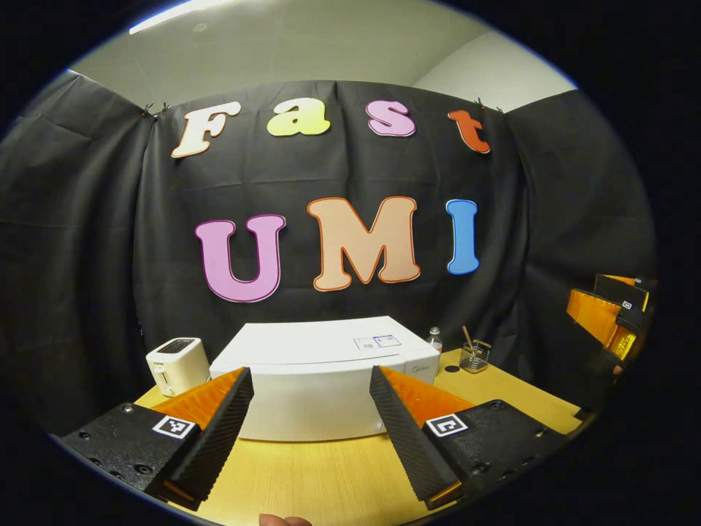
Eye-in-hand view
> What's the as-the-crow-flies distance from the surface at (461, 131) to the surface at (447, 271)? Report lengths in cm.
~67.3 cm
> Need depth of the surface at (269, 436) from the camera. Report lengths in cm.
The camera is 30.8 cm from the surface at (269, 436).
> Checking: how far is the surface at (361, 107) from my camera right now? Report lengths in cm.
Roughly 71.5 cm.
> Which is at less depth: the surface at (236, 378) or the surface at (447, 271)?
Looks like the surface at (236, 378).
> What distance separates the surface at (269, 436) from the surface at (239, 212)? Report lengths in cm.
Just about 69.2 cm.
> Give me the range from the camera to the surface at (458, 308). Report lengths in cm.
Roughly 78.1 cm from the viewpoint.
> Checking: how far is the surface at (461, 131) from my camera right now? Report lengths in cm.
Roughly 76.6 cm.
